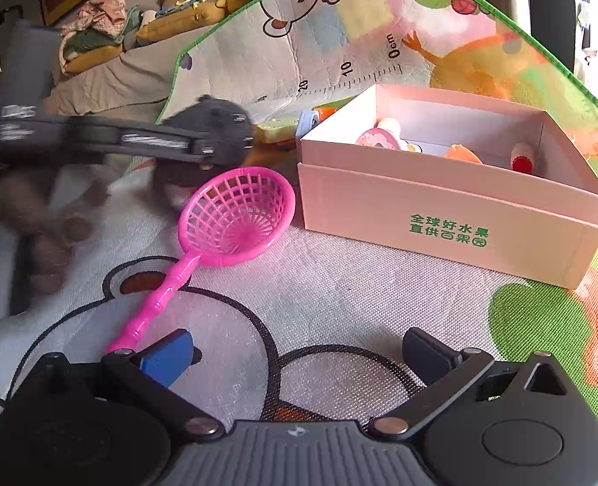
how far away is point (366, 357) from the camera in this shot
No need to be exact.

15 cm

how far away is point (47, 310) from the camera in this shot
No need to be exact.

19 cm

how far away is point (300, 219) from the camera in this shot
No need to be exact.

24 cm

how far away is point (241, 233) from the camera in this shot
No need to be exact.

22 cm

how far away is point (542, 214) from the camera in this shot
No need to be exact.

14 cm

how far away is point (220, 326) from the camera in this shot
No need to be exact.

17 cm

